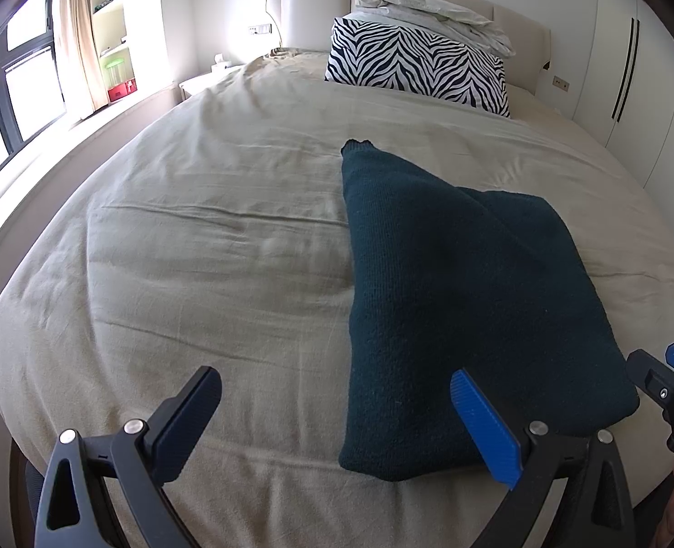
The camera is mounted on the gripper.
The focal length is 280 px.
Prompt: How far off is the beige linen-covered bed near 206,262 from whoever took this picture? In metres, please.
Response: 0.216 metres

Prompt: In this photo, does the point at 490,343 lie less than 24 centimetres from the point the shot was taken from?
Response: yes

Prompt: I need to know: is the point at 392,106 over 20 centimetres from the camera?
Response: yes

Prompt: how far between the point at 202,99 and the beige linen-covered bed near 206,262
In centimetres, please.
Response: 60.9 centimetres

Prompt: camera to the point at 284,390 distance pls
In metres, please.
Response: 0.155 metres

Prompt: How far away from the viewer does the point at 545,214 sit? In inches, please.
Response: 9.0 inches

